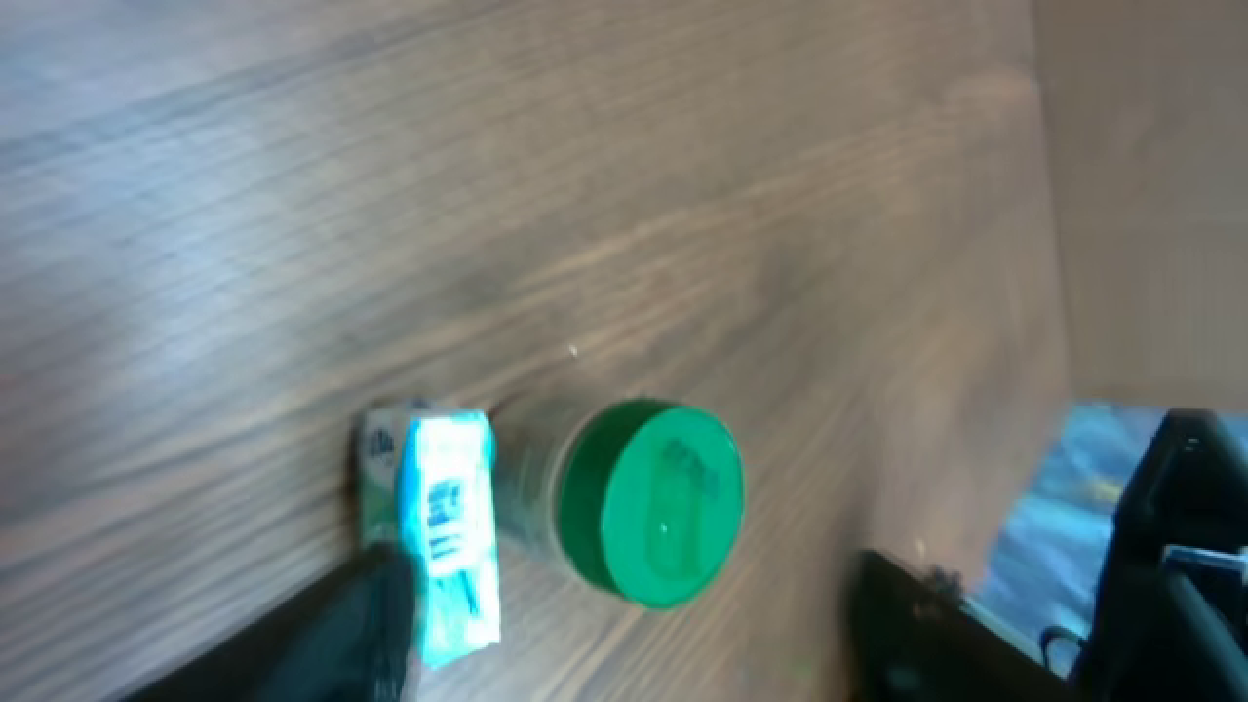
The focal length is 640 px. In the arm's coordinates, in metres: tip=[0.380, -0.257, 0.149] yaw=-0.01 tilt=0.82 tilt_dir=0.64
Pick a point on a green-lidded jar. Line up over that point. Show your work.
Green-lidded jar: pixel (650, 502)
Going straight down, the gripper lands at: (328, 450)
Gap right in the image ~ 0.071 m
Gap up in the image ~ -0.012 m
Image right, in the arm's axes = (cos(yaw), sin(yaw)) = (cos(-0.01), sin(-0.01)) = (1.000, -0.010)
Image up, in the arm's axes = (-sin(yaw), cos(yaw)) = (0.010, 1.000)
Move = gap right * image right + gap up * image up = 0.071 * (1.000, -0.010) + (-0.012) * (0.010, 1.000) = (0.071, -0.013) m
New position = tip + move = (0.380, -0.257) + (0.071, -0.013) = (0.451, -0.270) m
Distance to move = sqrt(0.071**2 + (-0.013)**2) = 0.072 m
Lined up before the move (within 0.02 m)? 0.072 >= 0.02, so no
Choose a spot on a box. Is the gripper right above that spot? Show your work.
Box: pixel (447, 521)
Going straight down, the gripper lands at: (328, 450)
Gap right in the image ~ 0.019 m
Gap up in the image ~ -0.017 m
Image right, in the arm's axes = (cos(yaw), sin(yaw)) = (cos(-0.01), sin(-0.01)) = (1.000, -0.010)
Image up, in the arm's axes = (-sin(yaw), cos(yaw)) = (0.010, 1.000)
Move = gap right * image right + gap up * image up = 0.019 * (1.000, -0.010) + (-0.017) * (0.010, 1.000) = (0.019, -0.017) m
New position = tip + move = (0.380, -0.257) + (0.019, -0.017) = (0.399, -0.274) m
Distance to move = sqrt(0.019**2 + (-0.017)**2) = 0.025 m
Lined up (within 0.02 m)? 0.025 >= 0.02, so no
